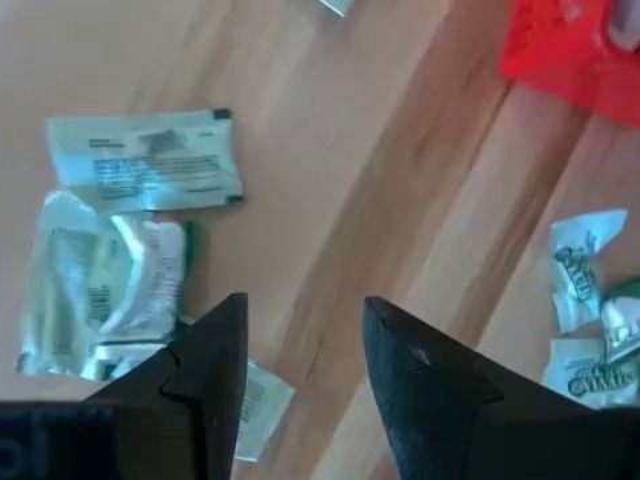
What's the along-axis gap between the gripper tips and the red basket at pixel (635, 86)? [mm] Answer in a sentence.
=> Along the tool axis, the red basket at pixel (635, 86) sits beyond the tool tip by 69 millimeters.
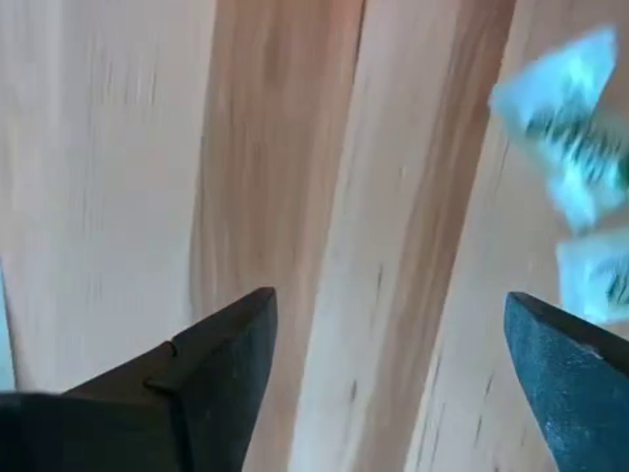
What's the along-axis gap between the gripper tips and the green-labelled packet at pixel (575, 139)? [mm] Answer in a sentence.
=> Along the tool axis, the green-labelled packet at pixel (575, 139) sits beyond the tool tip by 39 millimeters.
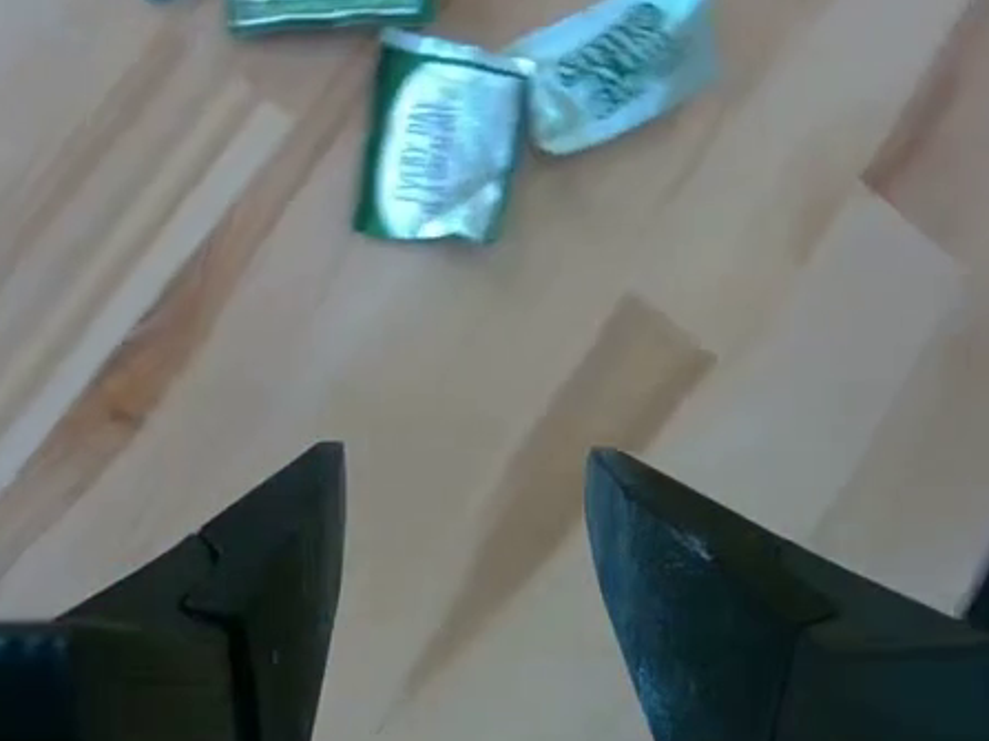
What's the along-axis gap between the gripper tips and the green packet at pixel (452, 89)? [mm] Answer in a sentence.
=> Along the tool axis, the green packet at pixel (452, 89) sits beyond the tool tip by 97 millimeters.
